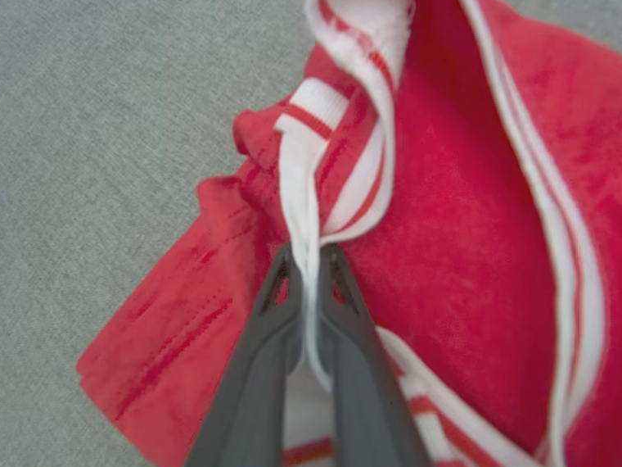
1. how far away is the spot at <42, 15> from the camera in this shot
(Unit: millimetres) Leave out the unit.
196
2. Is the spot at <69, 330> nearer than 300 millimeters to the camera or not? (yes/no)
Yes.
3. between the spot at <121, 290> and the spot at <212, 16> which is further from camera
spot at <212, 16>
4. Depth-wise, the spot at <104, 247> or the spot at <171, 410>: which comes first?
spot at <171, 410>
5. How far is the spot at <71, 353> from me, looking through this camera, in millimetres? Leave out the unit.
139
